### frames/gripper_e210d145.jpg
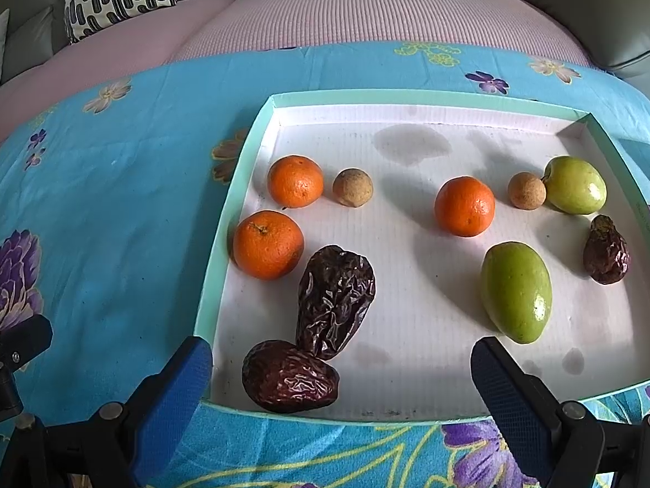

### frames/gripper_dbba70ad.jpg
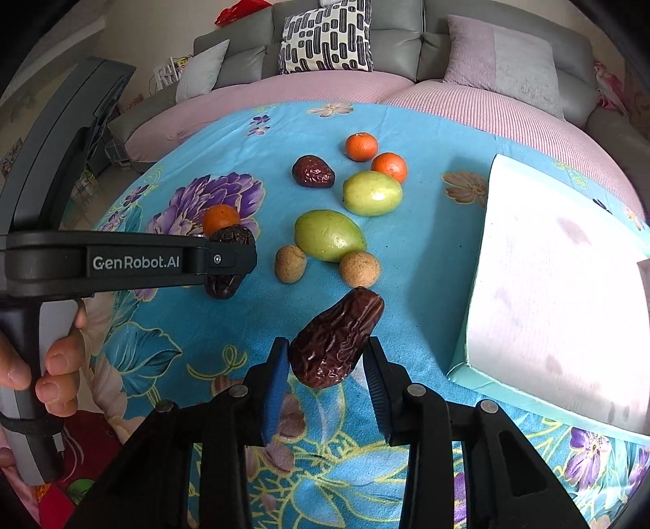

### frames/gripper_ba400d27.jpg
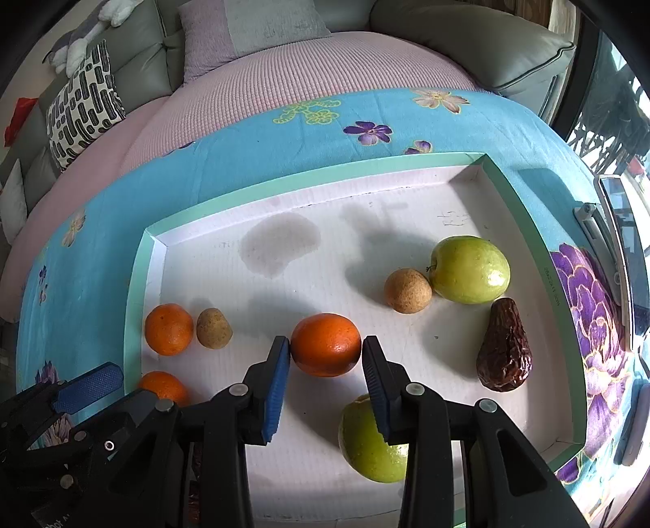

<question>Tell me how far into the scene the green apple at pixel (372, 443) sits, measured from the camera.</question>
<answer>8.8cm</answer>
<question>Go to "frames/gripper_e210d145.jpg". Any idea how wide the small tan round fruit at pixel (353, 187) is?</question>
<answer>2.5cm</answer>
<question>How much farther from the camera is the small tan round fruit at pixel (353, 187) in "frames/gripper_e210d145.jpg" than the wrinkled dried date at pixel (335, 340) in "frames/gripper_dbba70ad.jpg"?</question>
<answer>9.5cm</answer>
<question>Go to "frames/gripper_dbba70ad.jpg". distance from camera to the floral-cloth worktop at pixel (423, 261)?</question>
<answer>16.9cm</answer>
